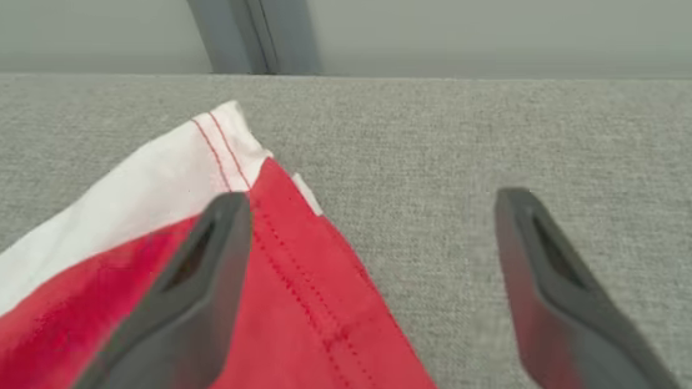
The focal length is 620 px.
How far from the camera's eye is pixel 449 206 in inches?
7.75

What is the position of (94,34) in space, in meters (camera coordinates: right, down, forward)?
(-0.244, -0.155, 0.590)

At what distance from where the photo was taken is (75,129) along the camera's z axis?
24.2cm

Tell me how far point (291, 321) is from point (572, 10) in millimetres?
437

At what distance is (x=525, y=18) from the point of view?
521 mm

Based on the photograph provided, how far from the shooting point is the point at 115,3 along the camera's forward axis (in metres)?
0.56

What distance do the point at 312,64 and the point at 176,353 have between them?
526 mm

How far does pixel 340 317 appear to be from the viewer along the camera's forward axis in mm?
173

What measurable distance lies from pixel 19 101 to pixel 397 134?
6.40 inches

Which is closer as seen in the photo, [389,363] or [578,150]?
[389,363]

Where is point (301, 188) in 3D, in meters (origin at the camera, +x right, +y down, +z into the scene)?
(-0.015, -0.002, 0.203)

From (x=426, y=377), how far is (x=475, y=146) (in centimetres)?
8.8

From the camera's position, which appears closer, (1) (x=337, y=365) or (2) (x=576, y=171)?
(1) (x=337, y=365)

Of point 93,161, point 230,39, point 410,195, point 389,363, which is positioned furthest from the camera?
point 230,39

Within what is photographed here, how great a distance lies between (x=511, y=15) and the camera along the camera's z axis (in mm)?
523

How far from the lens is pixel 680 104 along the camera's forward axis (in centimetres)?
22.1

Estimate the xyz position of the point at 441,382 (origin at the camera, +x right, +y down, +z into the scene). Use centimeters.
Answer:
(2.4, 4.8, 16.1)

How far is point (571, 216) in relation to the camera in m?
0.19

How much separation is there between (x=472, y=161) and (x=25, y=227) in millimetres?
151

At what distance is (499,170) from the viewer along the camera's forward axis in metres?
0.21

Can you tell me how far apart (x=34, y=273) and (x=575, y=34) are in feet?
1.58

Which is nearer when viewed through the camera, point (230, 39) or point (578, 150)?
point (578, 150)

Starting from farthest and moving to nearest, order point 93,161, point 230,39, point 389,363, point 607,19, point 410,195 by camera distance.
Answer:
point 230,39, point 607,19, point 93,161, point 410,195, point 389,363
